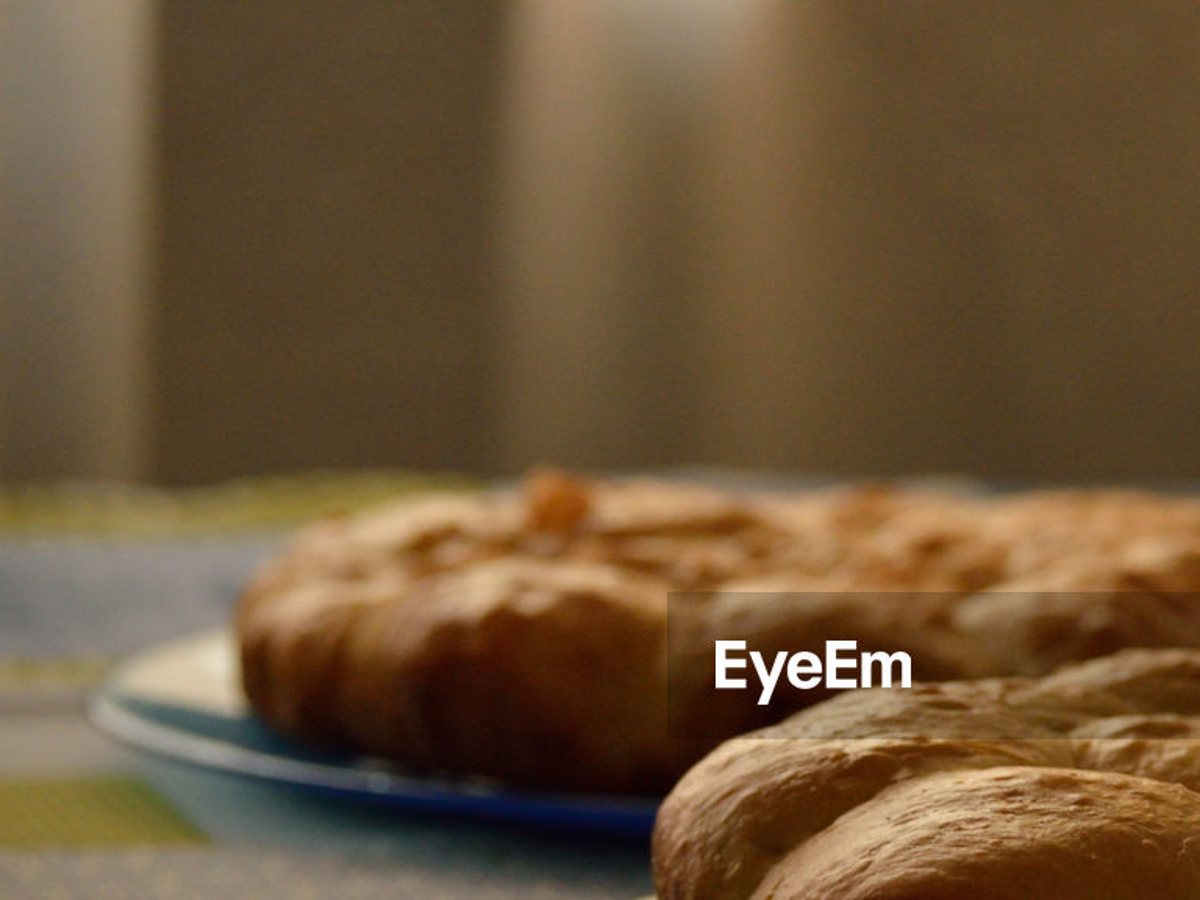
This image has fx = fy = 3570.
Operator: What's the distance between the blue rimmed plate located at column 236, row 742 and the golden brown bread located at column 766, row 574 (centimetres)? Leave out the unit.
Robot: 11.2
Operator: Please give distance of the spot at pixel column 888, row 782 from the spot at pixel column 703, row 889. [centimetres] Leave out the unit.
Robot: 3.0
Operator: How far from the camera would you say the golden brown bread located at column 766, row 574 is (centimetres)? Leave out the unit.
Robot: 72.0
